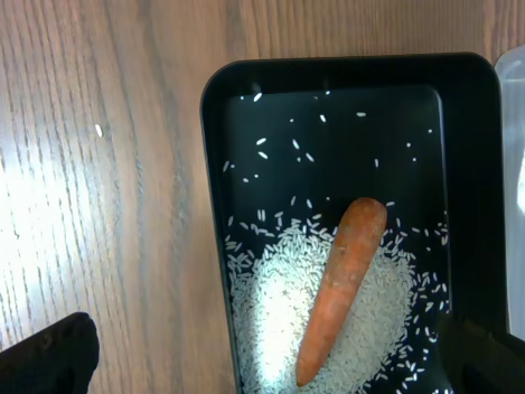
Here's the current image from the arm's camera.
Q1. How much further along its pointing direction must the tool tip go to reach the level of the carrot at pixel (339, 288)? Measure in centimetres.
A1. 11.0 centimetres.

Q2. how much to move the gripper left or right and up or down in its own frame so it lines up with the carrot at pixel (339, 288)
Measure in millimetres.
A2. Right by 48 millimetres / down by 76 millimetres.

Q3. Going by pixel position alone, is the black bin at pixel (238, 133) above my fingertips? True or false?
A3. True.

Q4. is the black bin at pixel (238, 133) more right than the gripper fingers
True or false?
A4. False.

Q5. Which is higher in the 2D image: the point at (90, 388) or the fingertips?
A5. The fingertips.

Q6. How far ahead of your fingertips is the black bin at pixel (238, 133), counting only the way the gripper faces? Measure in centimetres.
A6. 15.0 centimetres.

